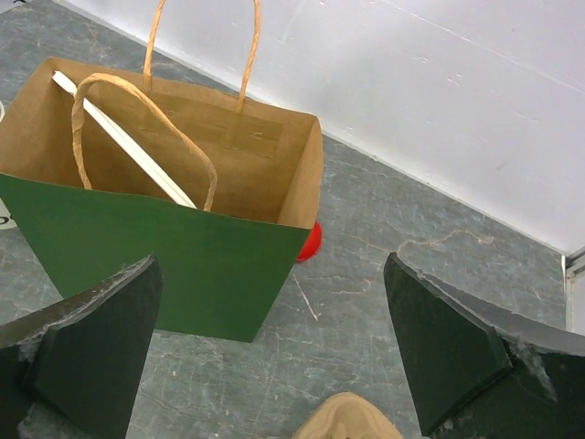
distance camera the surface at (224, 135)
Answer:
The estimated depth of the surface at (224, 135) from the camera is 34 cm.
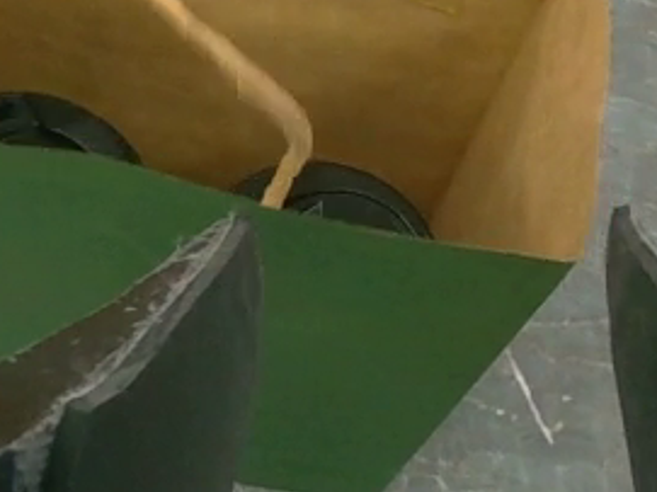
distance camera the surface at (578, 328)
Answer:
The estimated depth of the surface at (578, 328) from the camera is 53 cm.
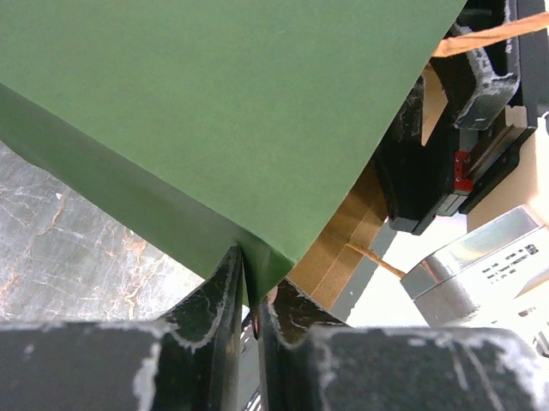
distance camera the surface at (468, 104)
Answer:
The estimated depth of the surface at (468, 104) from the camera is 12 cm.
